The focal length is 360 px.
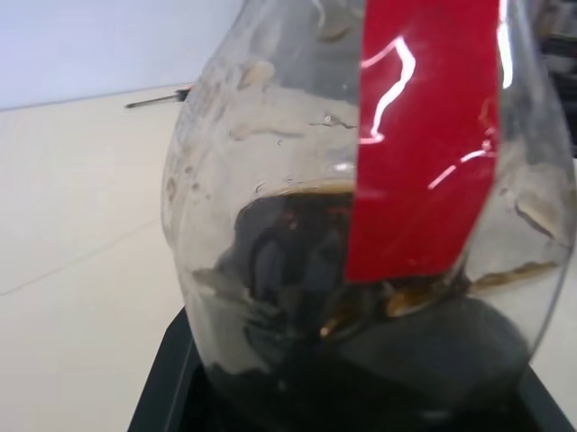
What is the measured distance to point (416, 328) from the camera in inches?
4.65

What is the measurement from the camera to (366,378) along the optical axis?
0.08 metres

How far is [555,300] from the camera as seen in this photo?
0.549 feet

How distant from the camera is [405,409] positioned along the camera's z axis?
0.206ft

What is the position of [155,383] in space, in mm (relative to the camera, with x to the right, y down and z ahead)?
(-23, 29, 62)

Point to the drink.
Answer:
(297, 269)

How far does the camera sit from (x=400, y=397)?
67 millimetres

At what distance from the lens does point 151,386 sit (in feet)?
0.20

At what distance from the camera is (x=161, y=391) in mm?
61

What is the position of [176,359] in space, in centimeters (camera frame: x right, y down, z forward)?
(-2.1, 2.6, 6.6)

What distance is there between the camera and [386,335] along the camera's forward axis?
115 millimetres
